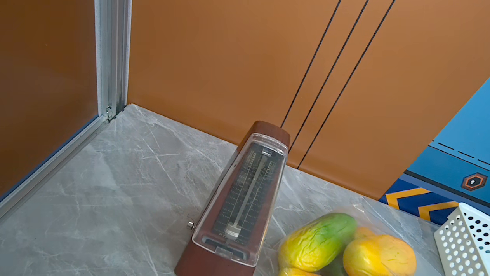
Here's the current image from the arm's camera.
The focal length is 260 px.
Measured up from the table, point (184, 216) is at 0.0in.
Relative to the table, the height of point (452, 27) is 12.5in.
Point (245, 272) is 2.2in above the table.
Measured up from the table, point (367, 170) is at 1.6in.
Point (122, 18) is 5.8in above the table.
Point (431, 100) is 8.4in above the table.
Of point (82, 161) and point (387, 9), point (387, 9) is higher.
